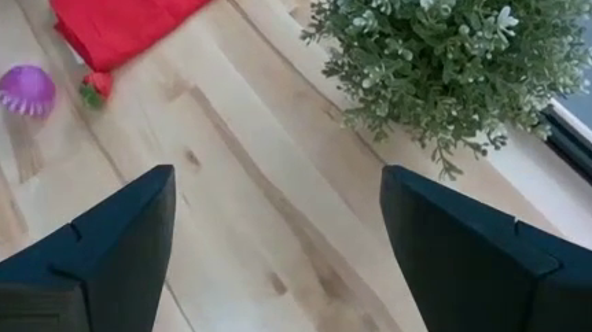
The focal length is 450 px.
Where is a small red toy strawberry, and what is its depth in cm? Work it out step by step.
Position in the image: (95, 88)
Opposite edges: (96, 73), (96, 109)
Size in the image = 109 - 73 = 36 px
Actual size ≈ 3.9 cm
Depth = focal length × actual size / size in the image = 450 × 3.9 / 36 = 48.8 cm
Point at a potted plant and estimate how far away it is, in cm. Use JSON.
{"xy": [486, 34], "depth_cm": 25.9}
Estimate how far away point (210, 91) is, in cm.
48.1
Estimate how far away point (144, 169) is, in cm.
45.3
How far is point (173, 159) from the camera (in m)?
0.45
